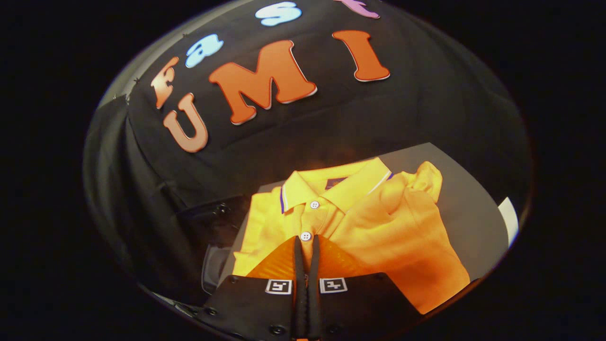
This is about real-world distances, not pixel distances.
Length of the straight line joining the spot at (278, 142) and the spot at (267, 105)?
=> ~18.7 centimetres
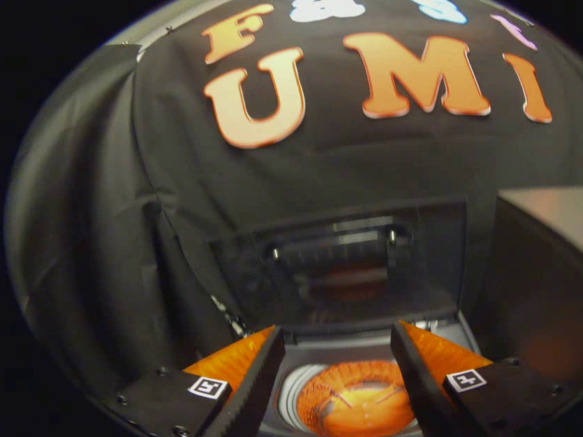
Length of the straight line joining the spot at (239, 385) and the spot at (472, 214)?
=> ~67.1 centimetres
